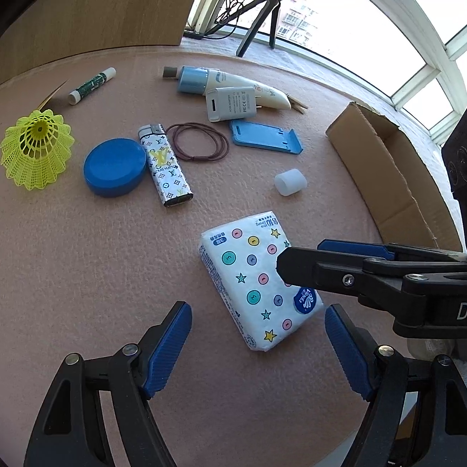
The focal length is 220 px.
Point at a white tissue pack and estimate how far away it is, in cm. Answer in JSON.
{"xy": [238, 253], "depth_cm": 12.5}
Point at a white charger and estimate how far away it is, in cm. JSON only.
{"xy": [226, 102], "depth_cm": 18.0}
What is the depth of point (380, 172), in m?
0.216
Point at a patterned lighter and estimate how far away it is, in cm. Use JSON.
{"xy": [172, 187], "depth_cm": 14.2}
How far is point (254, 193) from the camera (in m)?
0.182
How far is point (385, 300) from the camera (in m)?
0.068
